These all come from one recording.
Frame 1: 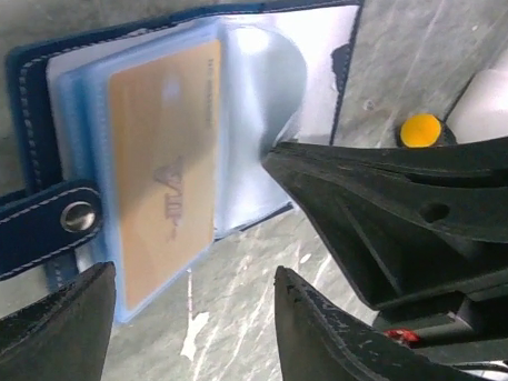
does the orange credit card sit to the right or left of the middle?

Left

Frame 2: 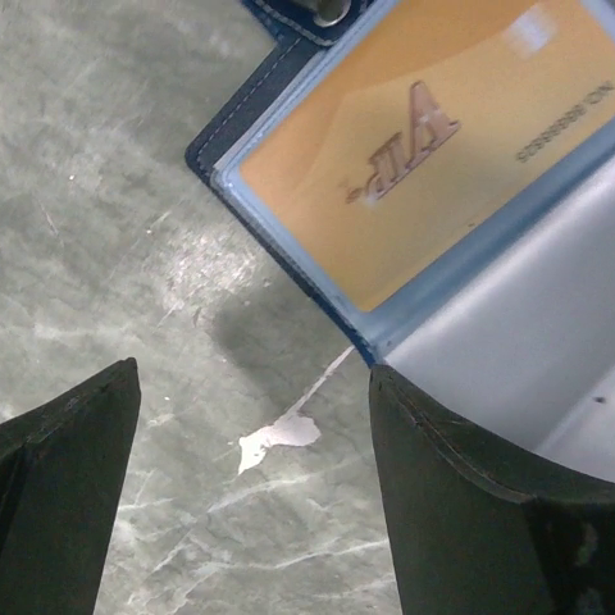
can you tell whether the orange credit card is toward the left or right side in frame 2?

Right

